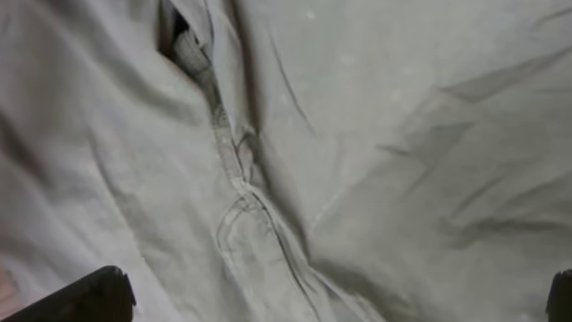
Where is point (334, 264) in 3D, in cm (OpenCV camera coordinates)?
(3.3, 6.9, 30.0)

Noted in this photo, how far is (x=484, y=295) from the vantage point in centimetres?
26.2

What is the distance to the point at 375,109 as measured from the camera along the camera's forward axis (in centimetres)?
26.8

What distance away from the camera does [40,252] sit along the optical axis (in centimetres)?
41.4

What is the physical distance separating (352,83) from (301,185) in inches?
2.98

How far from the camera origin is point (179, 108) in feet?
1.074

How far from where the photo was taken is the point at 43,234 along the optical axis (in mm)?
408

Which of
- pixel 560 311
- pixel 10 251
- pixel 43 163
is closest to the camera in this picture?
pixel 560 311

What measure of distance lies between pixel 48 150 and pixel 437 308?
32.4 centimetres

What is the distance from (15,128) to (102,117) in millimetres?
95

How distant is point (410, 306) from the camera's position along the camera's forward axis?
0.928 ft

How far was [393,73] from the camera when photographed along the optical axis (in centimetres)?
25.9

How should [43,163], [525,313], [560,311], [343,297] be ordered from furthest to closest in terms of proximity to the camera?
[43,163] → [343,297] → [525,313] → [560,311]

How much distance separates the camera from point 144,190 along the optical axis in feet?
1.163

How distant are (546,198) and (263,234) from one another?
0.596ft

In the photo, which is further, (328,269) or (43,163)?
(43,163)

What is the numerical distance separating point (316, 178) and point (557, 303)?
20.9 centimetres

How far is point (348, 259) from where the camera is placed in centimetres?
29.5

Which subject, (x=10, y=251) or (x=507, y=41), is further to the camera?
(x=10, y=251)

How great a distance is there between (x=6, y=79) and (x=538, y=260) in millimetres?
423

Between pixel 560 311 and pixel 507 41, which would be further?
pixel 507 41

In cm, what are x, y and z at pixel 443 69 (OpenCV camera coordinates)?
(9.1, -5.3, 24.7)

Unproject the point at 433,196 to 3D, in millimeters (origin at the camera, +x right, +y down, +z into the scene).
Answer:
(89, 21, 263)
